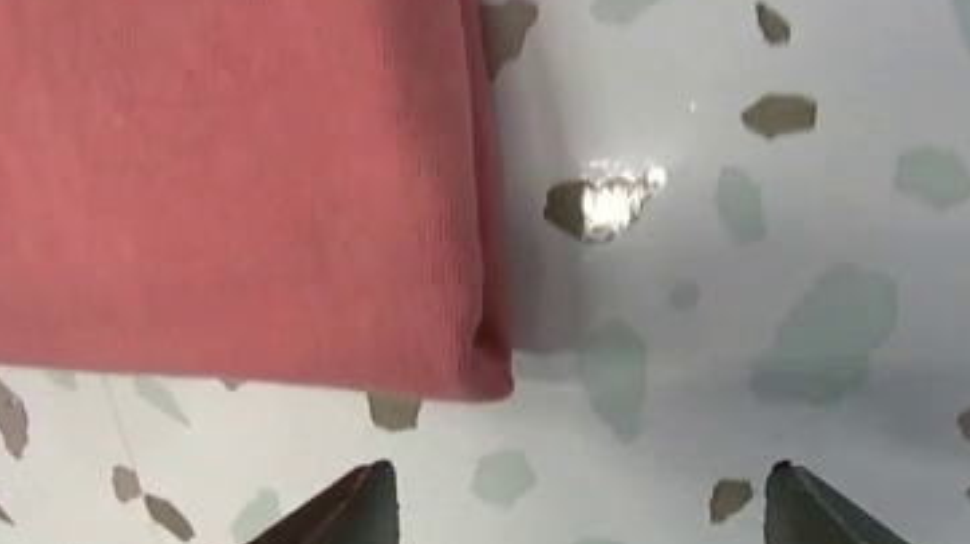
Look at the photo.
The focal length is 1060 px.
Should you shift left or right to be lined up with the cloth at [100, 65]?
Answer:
left
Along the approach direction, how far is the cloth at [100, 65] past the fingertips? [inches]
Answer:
2.2 in
